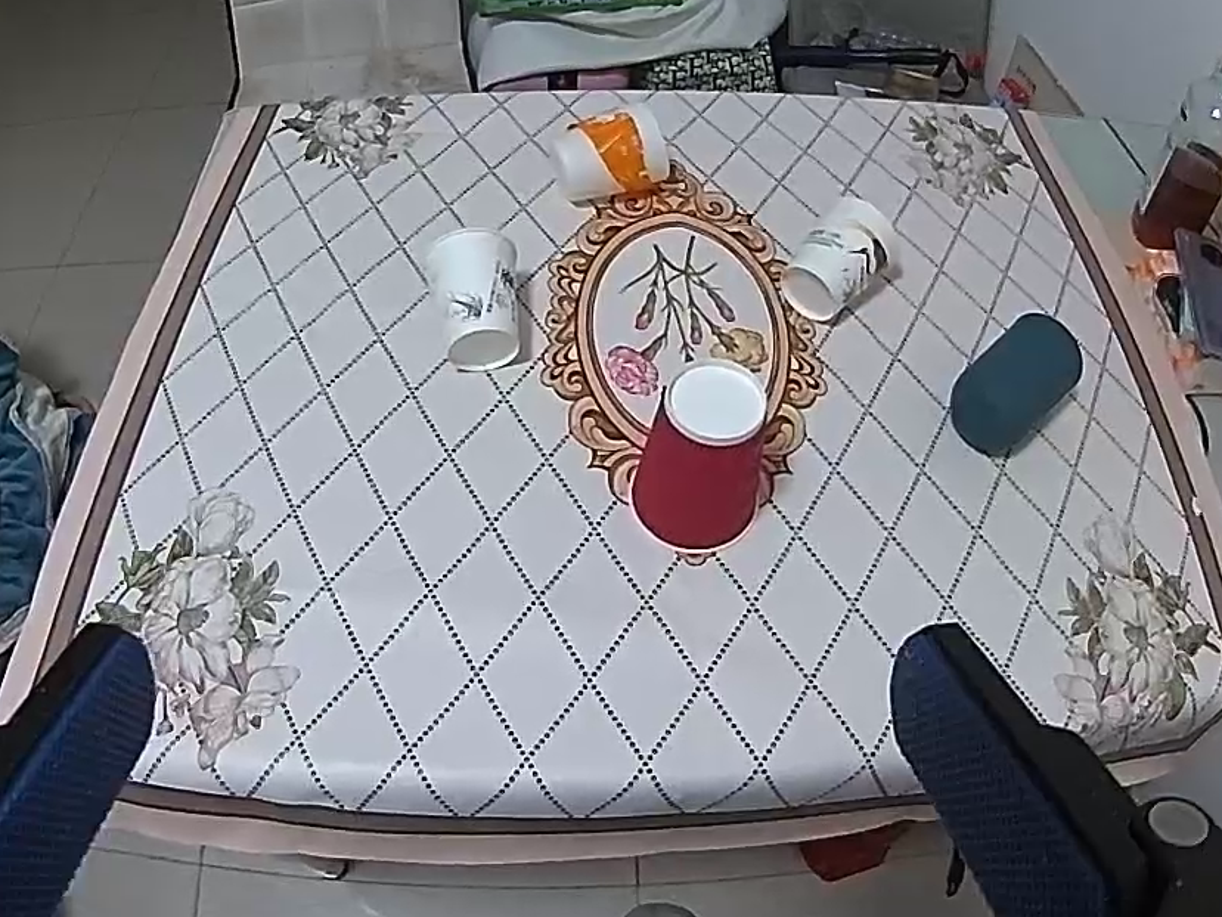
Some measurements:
> If the dark teal cup at column 1014, row 381 slid into the orange cup at column 610, row 154, which way would the orange cup at column 610, row 154 get knocked from the camera's view, left or right?
left
> If the dark teal cup at column 1014, row 381 were moved halfway toward the red cup at column 698, row 462, would it then be right of the red cup at column 698, row 462 in the camera's view?
yes
> A helper must lay a rope straight from the camera to one object. Which requires the shortest rope, the red cup at column 698, row 462 or the orange cup at column 610, row 154?
the red cup
> Of the statements the red cup at column 698, row 462 is nearer or the orange cup at column 610, row 154 is nearer, regarding closeness to the lens, which one is an error?
the orange cup is nearer
